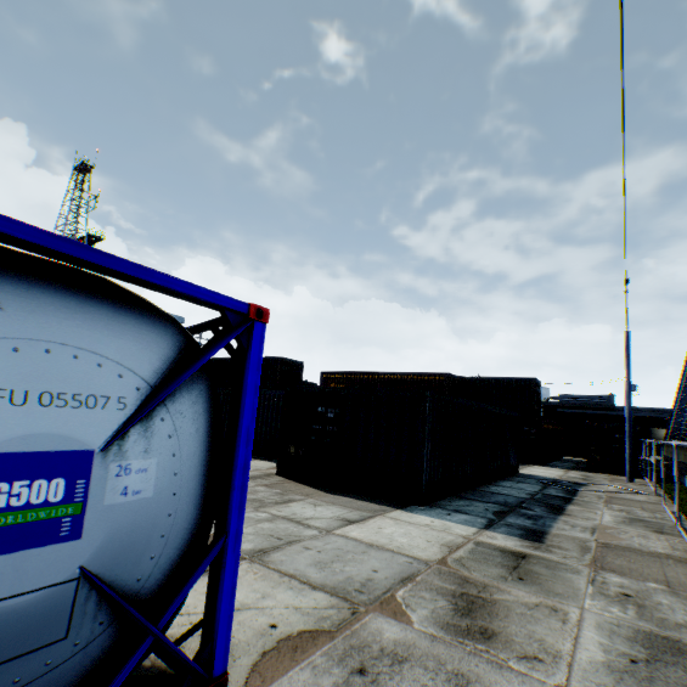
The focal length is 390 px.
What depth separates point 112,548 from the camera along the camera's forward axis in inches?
90.6

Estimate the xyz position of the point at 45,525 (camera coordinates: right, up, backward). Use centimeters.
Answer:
(-159, -98, -203)

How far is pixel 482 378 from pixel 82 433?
3078cm

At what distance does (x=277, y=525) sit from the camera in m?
7.16

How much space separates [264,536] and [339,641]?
125 inches

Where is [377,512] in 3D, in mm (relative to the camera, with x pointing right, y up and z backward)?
(782, -3938, -8819)

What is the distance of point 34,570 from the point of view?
1.98 metres

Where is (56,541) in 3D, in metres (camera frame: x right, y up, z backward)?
(-1.56, -1.08, -2.06)

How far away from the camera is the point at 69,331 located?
7.50 ft

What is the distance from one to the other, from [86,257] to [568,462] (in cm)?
3402

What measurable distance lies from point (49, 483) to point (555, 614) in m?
5.43

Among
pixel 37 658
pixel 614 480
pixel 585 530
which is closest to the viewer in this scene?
pixel 37 658

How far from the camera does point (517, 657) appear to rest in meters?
3.60

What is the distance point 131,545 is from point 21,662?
682mm

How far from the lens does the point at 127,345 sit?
2556mm

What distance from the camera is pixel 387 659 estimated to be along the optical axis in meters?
3.41

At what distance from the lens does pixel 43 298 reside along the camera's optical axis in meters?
2.23

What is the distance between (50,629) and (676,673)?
5242 millimetres

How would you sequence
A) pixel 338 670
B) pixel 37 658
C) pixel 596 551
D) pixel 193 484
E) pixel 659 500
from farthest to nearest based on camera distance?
pixel 659 500 > pixel 596 551 > pixel 338 670 > pixel 193 484 > pixel 37 658

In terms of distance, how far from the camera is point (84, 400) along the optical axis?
224 cm

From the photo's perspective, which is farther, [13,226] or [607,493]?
[607,493]

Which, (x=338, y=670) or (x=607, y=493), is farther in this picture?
(x=607, y=493)

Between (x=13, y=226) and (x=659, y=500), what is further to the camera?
(x=659, y=500)
